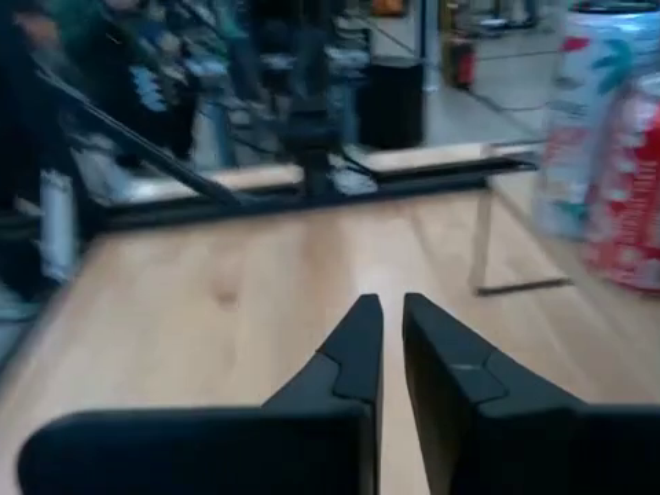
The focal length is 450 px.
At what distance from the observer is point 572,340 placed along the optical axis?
436 millimetres

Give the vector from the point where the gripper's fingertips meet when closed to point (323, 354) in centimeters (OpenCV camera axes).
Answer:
(-1.5, -0.1, -3.3)

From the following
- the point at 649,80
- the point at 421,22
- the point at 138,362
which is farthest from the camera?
the point at 421,22

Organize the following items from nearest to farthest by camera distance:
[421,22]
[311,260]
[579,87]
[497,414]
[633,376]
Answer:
1. [497,414]
2. [579,87]
3. [633,376]
4. [311,260]
5. [421,22]

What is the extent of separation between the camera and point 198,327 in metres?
0.51

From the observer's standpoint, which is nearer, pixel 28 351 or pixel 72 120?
pixel 28 351

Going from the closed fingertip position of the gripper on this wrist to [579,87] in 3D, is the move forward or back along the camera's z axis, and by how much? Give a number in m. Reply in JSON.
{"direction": "forward", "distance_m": 0.168}

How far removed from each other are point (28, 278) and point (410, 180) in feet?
1.91

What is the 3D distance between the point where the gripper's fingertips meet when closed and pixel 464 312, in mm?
403

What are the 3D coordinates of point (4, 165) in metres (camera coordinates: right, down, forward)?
(-0.516, -0.130, 0.724)

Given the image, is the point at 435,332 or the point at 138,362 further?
the point at 138,362

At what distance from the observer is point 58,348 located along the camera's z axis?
0.51m

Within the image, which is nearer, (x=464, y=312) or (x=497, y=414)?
(x=497, y=414)

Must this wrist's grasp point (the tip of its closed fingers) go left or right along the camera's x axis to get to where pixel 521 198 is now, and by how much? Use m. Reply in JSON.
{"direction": "right", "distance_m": 0.155}

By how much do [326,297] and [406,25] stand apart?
4454 millimetres

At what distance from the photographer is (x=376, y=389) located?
0.213 ft

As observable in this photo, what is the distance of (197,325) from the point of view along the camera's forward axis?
1.692 ft

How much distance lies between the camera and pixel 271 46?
0.42 meters

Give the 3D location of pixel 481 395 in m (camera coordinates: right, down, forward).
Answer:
(0.021, 0.021, 0.062)

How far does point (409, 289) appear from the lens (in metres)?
0.53

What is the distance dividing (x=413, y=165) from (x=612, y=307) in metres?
0.58

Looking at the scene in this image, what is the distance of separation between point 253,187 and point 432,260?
1.141 feet

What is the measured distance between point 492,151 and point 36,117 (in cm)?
73.3

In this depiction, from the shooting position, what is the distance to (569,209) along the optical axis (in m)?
0.32

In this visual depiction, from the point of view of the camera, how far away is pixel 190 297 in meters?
0.56

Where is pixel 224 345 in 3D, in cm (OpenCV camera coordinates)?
(-11.2, 10.5, 48.3)

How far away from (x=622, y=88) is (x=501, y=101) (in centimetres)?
349.7
